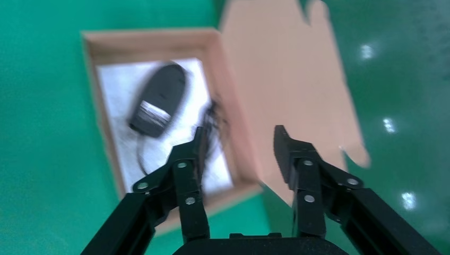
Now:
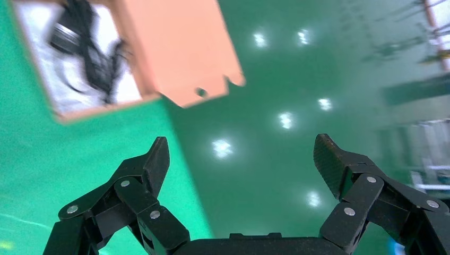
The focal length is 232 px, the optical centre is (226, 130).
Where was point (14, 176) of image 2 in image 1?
out of view
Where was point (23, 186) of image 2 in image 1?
out of view
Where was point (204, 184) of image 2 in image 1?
out of view
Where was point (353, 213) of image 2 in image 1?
on the gripper
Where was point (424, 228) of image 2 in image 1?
on the gripper
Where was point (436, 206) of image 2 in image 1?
on the gripper
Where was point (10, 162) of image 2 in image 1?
out of view
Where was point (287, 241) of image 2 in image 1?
on the gripper
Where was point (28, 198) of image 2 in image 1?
out of view
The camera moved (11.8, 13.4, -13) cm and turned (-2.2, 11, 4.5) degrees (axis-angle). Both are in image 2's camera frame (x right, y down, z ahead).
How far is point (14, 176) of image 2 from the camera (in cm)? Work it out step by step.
In image 1: out of view, so can't triangulate
Estimated depth ≈ 34.5 cm
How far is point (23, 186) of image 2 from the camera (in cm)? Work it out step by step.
In image 1: out of view, so can't triangulate
Estimated depth ≈ 34.9 cm
